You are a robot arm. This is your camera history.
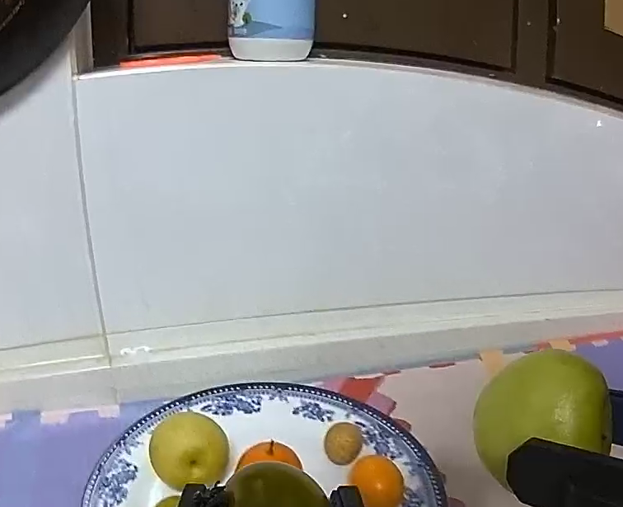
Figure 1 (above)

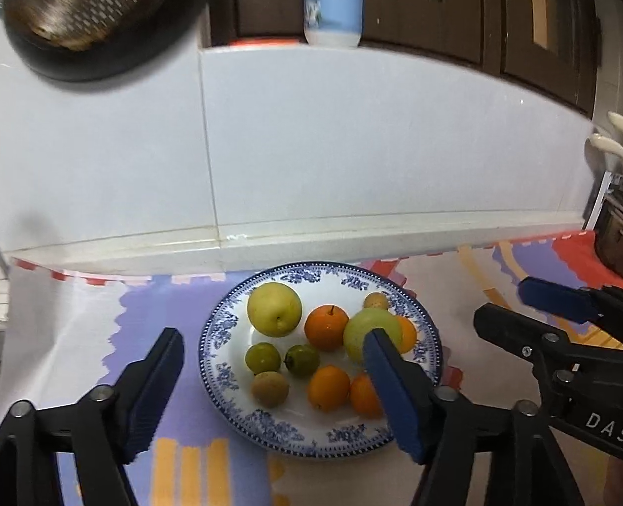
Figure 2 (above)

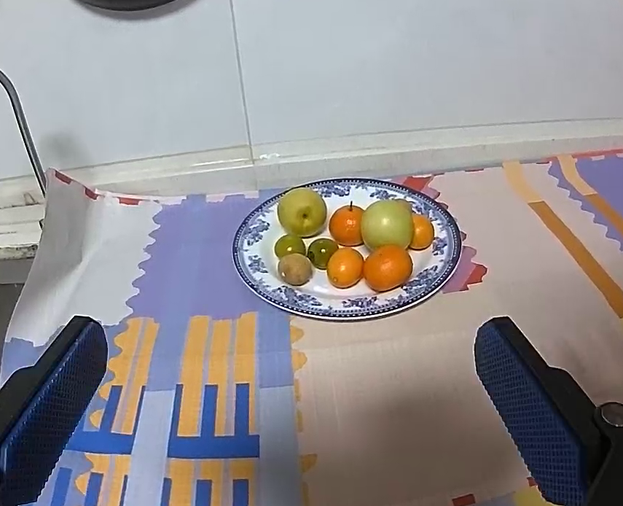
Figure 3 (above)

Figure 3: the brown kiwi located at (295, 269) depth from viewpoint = 389 mm
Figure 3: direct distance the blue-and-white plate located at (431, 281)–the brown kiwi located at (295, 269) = 117 mm
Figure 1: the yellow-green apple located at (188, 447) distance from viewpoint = 269 mm
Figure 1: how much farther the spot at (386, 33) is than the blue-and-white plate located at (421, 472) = 107 mm
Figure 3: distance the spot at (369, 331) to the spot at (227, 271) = 152 mm
